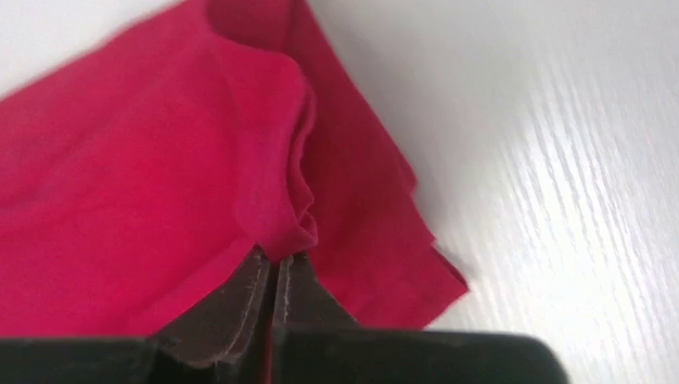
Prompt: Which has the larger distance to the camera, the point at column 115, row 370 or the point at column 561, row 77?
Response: the point at column 561, row 77

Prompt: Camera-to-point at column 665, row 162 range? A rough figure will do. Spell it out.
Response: eighteen centimetres

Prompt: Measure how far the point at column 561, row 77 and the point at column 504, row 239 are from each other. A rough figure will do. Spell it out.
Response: seven centimetres

